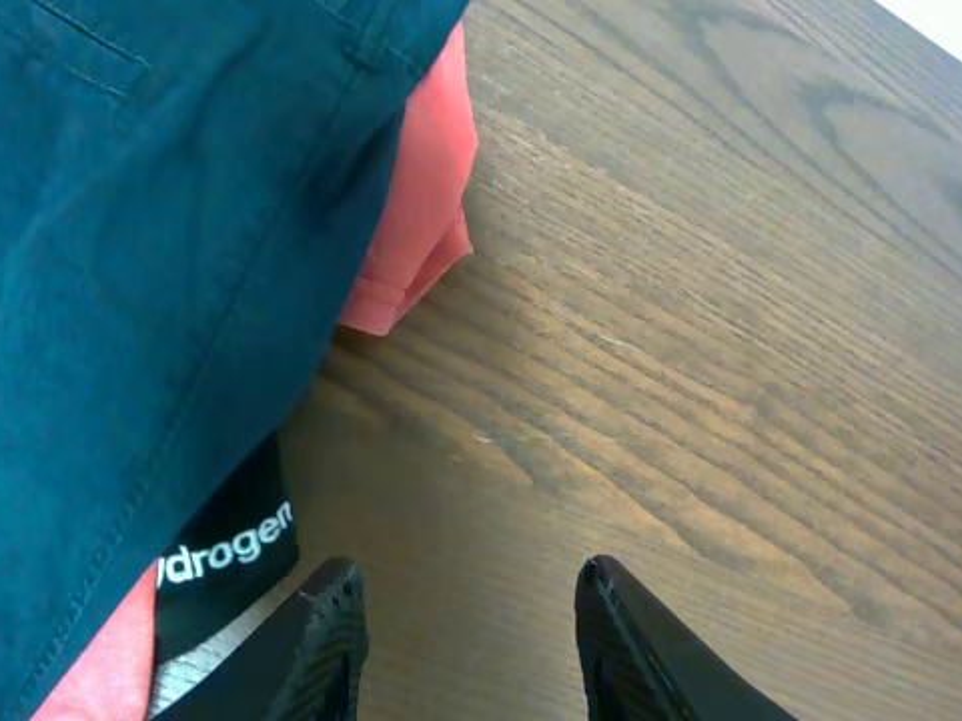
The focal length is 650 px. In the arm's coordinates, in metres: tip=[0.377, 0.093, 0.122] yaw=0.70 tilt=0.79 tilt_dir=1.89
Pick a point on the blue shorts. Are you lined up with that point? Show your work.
Blue shorts: at (51, 301)
Spot straight below the gripper: (331, 561)
Gap right in the image ≈ -0.081 m
Gap up in the image ≈ 0.064 m
Image right, in the arm's axes = (cos(yaw), sin(yaw)) = (cos(0.70), sin(0.70)) = (0.765, 0.644)
Image up, in the arm's axes = (-sin(yaw), cos(yaw)) = (-0.644, 0.765)
Move = gap right × image right + gap up × image up = -0.081 × (0.765, 0.644) + 0.064 × (-0.644, 0.765) = (-0.103, -0.003) m
Goal = tip + move = (0.377, 0.093) + (-0.103, -0.003) = (0.274, 0.090) m
Distance to move = √((-0.103)² + (-0.003)²) = 0.103 m
Lined up (within 0.02 m)? 0.103 ≥ 0.02, so no
